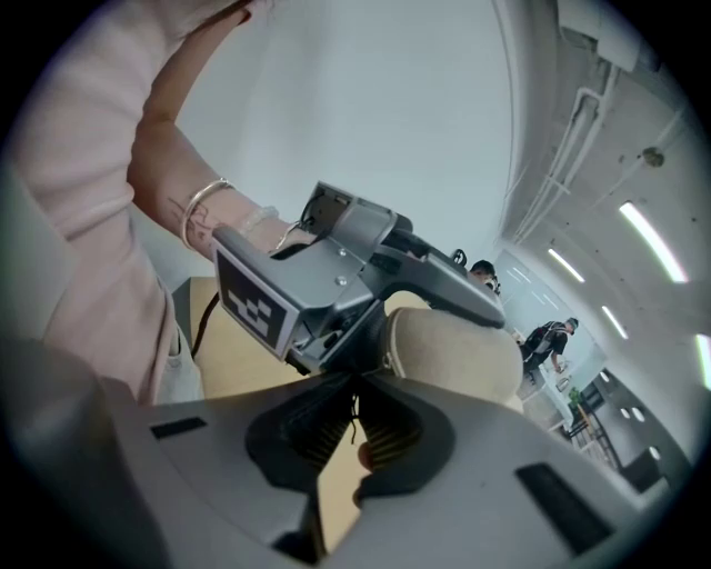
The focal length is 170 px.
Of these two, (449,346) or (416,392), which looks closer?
(416,392)

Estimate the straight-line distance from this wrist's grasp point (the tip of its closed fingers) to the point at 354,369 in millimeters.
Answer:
25

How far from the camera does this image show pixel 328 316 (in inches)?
3.52

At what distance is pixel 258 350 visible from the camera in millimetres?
267

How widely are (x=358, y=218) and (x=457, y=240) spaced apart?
160.9cm

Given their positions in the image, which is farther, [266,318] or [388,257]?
[388,257]

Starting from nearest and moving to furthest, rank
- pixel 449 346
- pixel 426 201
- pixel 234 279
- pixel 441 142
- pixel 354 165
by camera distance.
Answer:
pixel 234 279, pixel 449 346, pixel 354 165, pixel 441 142, pixel 426 201

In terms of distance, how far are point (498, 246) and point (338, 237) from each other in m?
5.241

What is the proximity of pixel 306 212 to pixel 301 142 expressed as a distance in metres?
0.275

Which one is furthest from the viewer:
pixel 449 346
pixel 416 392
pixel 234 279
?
pixel 449 346

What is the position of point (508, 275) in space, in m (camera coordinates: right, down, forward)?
(4.072, -0.338, 3.600)

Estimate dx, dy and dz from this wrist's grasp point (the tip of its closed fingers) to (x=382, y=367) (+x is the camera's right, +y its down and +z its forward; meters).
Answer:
(0.026, 0.006, 0.010)

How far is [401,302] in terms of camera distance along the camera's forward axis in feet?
2.535

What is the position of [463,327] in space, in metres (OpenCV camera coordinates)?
(0.080, 0.030, 0.111)

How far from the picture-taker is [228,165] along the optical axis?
0.228 m

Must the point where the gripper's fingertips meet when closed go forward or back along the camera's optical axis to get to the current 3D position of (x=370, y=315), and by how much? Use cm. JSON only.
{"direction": "forward", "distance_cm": 3.6}

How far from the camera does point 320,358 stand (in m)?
0.113

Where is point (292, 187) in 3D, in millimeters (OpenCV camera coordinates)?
(-147, -232, 342)

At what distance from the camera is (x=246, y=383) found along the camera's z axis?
0.210 metres

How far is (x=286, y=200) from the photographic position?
0.353 meters

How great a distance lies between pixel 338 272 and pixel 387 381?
6.2 centimetres

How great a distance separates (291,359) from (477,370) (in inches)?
5.42

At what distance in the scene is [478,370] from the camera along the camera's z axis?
3.92 inches

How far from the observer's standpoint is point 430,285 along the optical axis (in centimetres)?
11.7

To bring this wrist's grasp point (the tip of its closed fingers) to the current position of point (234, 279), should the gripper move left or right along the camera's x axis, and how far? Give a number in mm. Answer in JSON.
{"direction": "left", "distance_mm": 59}

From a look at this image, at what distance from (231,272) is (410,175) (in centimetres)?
66.4

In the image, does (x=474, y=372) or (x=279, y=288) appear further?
(x=474, y=372)
